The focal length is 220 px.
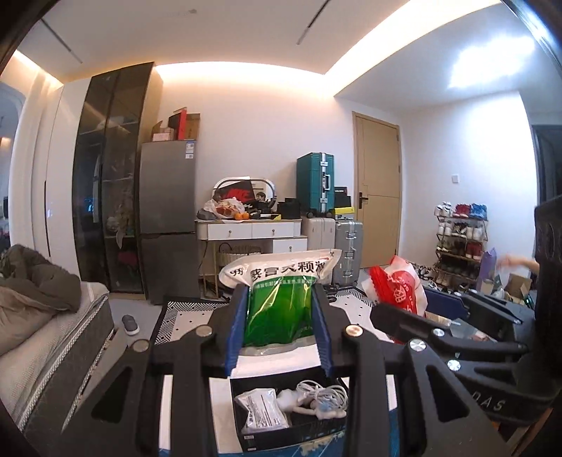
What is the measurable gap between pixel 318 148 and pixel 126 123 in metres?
2.016

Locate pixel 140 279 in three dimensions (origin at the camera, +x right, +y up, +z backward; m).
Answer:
(-1.246, -0.409, -1.617)

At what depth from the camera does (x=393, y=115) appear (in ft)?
8.321

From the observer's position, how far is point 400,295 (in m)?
0.128

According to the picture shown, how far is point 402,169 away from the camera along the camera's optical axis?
2708 millimetres

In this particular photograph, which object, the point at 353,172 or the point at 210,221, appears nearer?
the point at 210,221

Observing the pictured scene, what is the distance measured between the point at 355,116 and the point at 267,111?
115.2 centimetres

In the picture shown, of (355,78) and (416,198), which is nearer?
(355,78)

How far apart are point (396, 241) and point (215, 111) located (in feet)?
9.646

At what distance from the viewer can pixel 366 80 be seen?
69.62 inches

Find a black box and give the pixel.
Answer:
[312, 427]

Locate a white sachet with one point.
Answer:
(260, 409)

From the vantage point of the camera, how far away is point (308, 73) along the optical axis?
2.087 meters

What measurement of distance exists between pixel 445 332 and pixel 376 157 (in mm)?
2947

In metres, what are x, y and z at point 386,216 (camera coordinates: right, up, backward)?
(1.479, 0.242, -2.743)

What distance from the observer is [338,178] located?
243.1 centimetres

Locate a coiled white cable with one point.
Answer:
(324,393)

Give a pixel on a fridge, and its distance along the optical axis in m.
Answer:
[169,224], 1.547 m

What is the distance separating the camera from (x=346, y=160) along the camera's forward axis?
242.5 centimetres

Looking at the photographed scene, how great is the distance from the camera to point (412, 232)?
2685 mm

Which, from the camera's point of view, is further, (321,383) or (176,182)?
(176,182)

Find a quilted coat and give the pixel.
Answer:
[38,284]
